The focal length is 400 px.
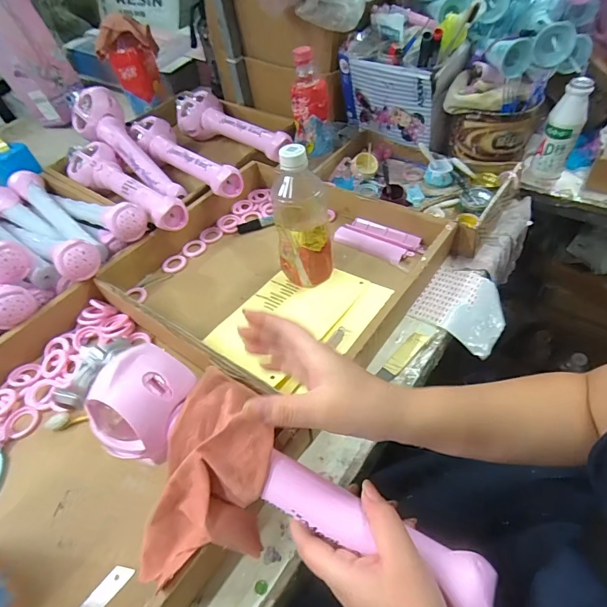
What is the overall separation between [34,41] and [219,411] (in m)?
1.018

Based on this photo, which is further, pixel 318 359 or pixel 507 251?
pixel 507 251

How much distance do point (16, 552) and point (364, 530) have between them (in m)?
0.330

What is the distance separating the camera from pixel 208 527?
0.291 m

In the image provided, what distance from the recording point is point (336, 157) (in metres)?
0.686

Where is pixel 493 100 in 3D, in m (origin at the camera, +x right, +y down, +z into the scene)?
(0.287, -0.307, 0.597)

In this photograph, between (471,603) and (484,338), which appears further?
(484,338)

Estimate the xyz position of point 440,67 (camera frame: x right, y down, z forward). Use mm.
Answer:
(207, -356, 596)

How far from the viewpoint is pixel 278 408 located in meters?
0.267

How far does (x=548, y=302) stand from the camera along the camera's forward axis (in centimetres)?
85.6

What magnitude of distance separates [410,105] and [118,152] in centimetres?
52.5

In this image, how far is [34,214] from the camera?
2.159 ft

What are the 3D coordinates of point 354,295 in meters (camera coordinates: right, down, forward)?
(0.069, -0.010, 0.539)

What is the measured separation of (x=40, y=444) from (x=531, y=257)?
0.935 metres

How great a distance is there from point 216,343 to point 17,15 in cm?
89.5

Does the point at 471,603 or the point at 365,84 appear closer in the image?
the point at 471,603

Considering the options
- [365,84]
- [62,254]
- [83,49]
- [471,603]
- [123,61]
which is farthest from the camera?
[83,49]

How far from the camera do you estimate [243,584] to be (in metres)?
0.335

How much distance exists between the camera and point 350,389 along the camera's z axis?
27.7cm

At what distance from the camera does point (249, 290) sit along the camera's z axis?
1.855 feet

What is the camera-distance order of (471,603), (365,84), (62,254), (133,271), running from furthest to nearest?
(365,84) → (133,271) → (62,254) → (471,603)

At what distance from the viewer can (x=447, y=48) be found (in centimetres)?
60.7

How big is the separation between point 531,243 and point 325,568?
821mm
